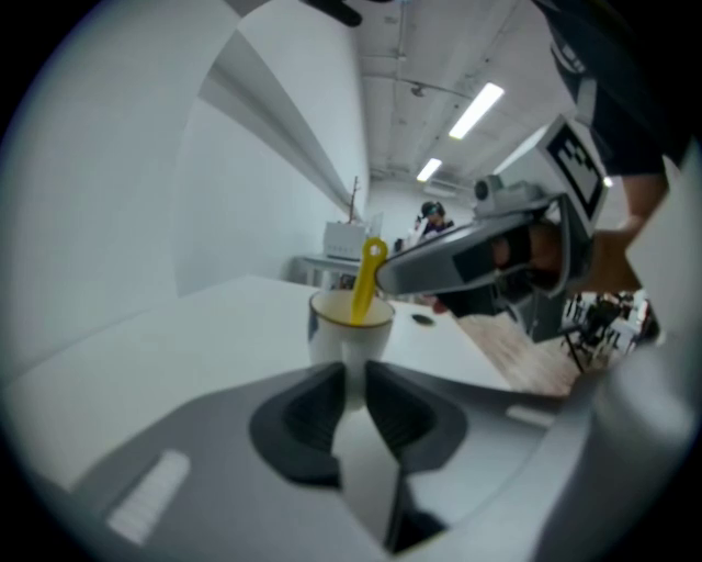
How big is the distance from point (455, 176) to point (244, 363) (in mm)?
5764

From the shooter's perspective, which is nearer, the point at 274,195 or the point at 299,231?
the point at 274,195

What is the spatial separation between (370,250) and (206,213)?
0.623 m

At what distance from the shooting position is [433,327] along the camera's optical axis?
1.016 feet

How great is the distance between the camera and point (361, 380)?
102 mm

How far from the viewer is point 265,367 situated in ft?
0.540

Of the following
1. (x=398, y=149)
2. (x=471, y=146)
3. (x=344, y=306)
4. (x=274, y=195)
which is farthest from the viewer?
(x=398, y=149)

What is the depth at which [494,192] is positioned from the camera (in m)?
0.097

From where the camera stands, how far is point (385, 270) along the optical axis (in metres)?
0.110

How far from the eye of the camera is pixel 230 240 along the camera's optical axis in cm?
56.5

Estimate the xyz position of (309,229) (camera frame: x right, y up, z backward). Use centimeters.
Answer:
(-37.1, 44.7, -136.0)

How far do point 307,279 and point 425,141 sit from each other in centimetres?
381.0

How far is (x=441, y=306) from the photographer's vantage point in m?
0.138

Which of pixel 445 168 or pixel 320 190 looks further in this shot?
pixel 445 168

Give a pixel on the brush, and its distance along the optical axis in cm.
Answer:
(362, 284), 12.7 cm

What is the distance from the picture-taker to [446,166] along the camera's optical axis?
3476mm

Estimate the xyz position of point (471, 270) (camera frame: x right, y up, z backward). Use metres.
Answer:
(0.066, 0.006, -0.082)

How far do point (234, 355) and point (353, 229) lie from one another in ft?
3.392
